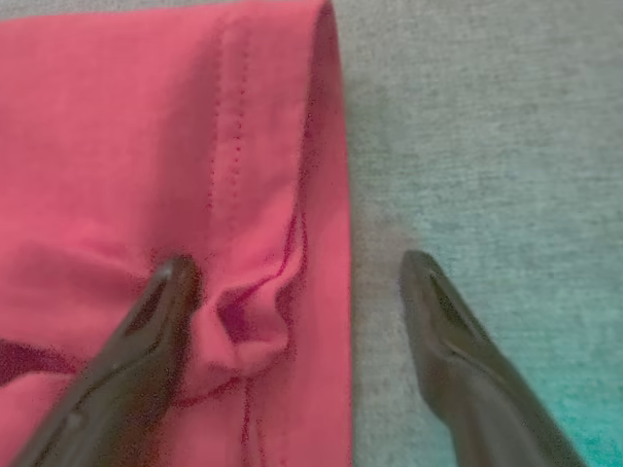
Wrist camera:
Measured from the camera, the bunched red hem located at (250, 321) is 3.7 inches away.
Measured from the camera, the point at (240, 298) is 3.8 inches away.
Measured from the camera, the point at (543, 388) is 3.4 inches away.
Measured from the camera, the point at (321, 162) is 4.2 inches away.
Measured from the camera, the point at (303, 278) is 3.9 inches away.
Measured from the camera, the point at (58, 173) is 4.2 inches away.
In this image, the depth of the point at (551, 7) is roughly 4.6 inches.
